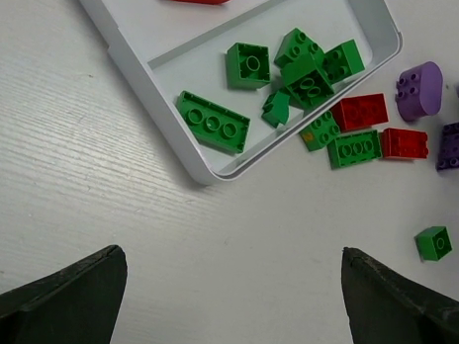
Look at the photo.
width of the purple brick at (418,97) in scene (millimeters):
53
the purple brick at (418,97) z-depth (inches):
17.0
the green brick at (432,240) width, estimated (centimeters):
4.1
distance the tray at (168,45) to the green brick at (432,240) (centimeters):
35.4
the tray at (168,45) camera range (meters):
0.319
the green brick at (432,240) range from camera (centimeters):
44.9
